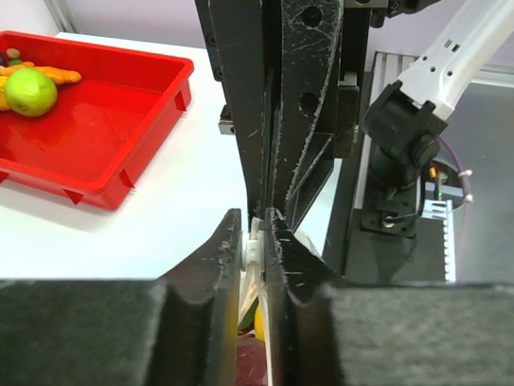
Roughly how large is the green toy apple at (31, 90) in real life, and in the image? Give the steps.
Physical span ≈ 8.1 cm
Edge pixels: (13, 109), (46, 76)
Span in pixels = √((46 - 13)² + (109 - 76)²) = 47 px
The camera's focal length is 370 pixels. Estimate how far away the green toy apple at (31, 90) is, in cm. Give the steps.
Distance = focal length · physical span / span in pixels = 370 · 8.1 / 47 = 63.8 cm
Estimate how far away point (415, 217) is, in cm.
48.7
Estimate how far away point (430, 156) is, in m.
0.447
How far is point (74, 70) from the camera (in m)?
0.733
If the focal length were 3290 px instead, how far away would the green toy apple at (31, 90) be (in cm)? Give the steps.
Distance = focal length · physical span / span in pixels = 3290 · 8.1 / 47 = 567.0 cm
